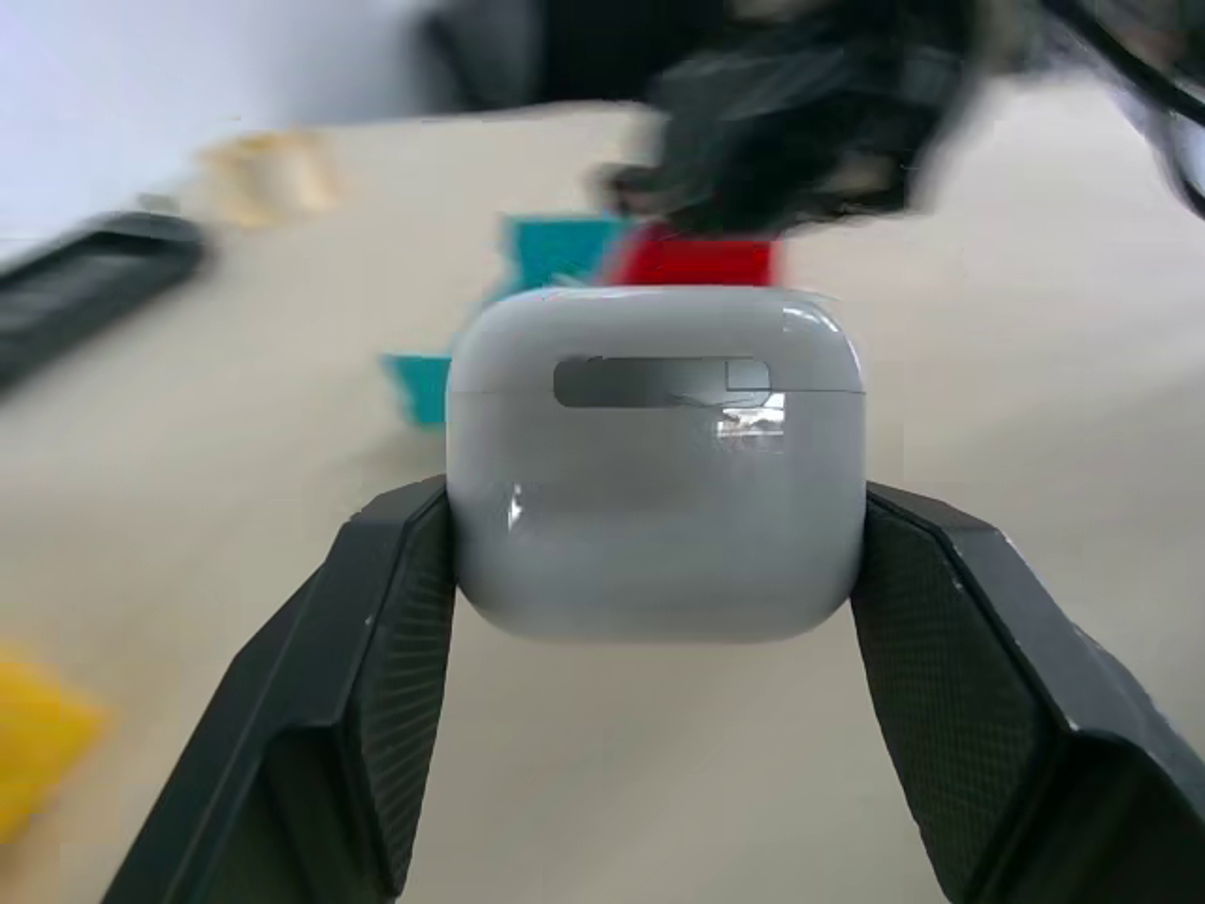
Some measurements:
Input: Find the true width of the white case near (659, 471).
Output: I'd estimate 5.1 centimeters.
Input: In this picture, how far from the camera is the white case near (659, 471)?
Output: The white case near (659, 471) sits about 8.8 centimeters away.
